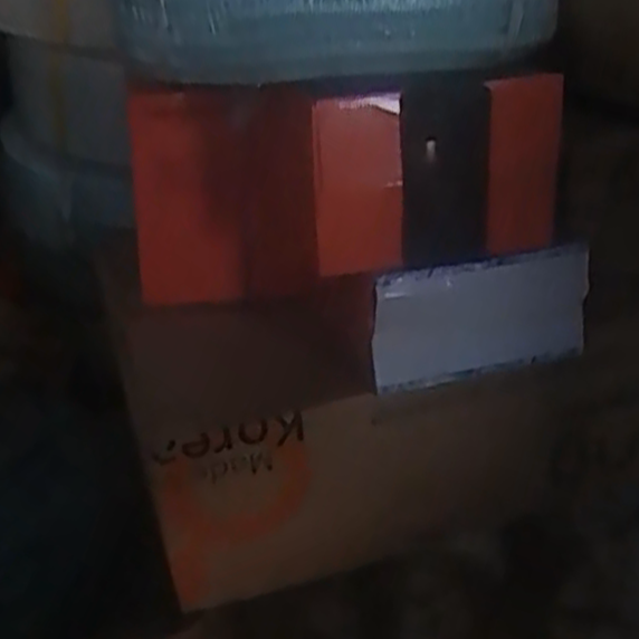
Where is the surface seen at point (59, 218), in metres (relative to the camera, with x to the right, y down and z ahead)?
(-0.410, -0.159, 1.384)

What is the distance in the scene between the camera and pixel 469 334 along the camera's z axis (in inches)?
34.60

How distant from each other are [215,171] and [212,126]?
0.172 feet

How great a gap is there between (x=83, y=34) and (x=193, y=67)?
34.5 cm

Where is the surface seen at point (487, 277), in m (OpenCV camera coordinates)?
(0.165, -0.041, 0.868)

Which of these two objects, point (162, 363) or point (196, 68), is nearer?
point (196, 68)

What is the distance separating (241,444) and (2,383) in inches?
17.97

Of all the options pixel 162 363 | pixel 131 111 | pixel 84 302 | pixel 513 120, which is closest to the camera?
pixel 513 120

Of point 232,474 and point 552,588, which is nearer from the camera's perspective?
point 232,474

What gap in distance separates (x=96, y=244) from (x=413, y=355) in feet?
2.025

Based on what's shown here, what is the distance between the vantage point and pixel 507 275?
0.873 m

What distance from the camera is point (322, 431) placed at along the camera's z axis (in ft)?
3.026

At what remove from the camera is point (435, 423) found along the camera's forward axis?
3.067ft

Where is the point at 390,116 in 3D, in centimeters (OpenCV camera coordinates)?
(6.7, -19.2, 83.6)

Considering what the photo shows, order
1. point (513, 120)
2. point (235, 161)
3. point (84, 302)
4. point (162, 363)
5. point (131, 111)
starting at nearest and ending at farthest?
1. point (513, 120)
2. point (235, 161)
3. point (131, 111)
4. point (162, 363)
5. point (84, 302)

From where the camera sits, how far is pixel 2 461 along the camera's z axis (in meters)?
1.116

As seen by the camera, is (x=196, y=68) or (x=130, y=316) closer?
(x=196, y=68)

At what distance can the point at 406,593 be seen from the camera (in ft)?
4.462

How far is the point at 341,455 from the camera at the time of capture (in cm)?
94.3

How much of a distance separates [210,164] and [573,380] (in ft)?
1.548

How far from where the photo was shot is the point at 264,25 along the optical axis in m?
0.843

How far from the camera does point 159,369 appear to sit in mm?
1203

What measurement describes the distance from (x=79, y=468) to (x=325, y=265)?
454 mm
